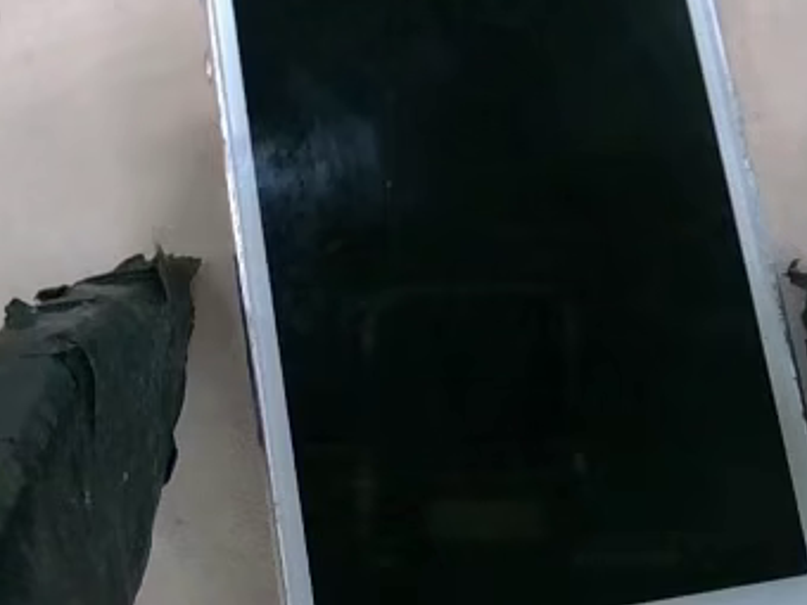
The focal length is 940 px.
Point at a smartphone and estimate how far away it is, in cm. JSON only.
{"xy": [490, 226], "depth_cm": 9.4}
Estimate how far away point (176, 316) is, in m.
0.102
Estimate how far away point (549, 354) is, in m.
0.096
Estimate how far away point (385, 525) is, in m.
0.091
